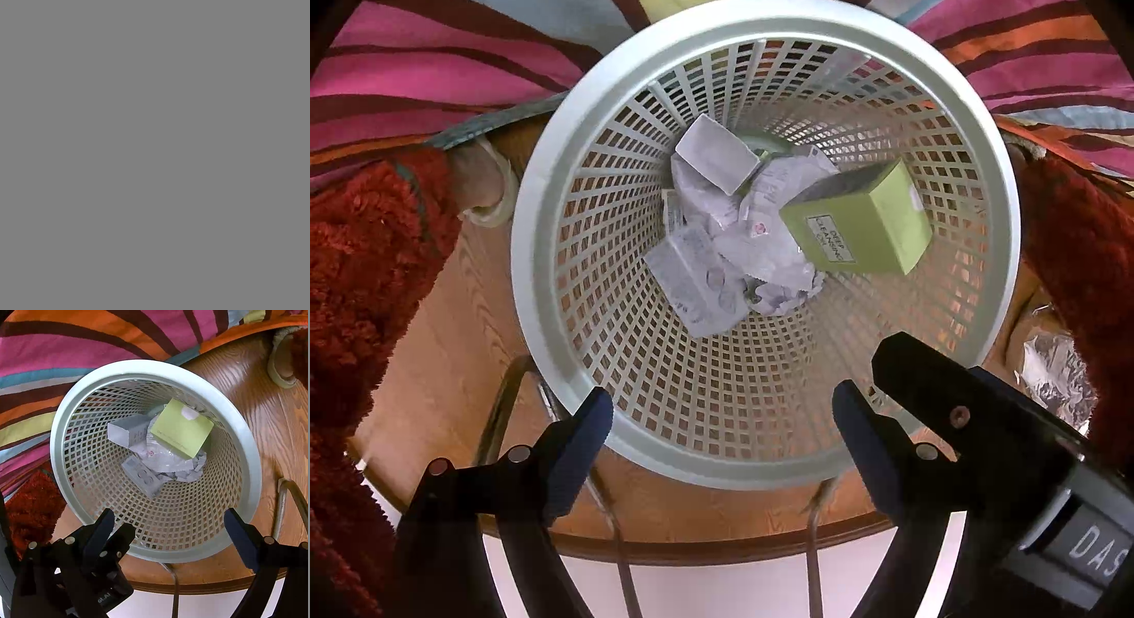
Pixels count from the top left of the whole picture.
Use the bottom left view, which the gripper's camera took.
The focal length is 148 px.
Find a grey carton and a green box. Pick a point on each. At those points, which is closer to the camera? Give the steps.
Grey carton: at (143, 476), depth ≈ 27.0 cm
Green box: at (182, 431), depth ≈ 15.2 cm
Depths: 15.2 < 27.0
Closer: green box
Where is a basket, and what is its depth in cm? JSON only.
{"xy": [250, 465], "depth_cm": 10.1}
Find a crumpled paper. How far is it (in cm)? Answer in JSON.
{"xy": [190, 475], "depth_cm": 27.6}
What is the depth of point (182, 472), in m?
0.275
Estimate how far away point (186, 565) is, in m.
0.595
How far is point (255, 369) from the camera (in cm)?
22.8
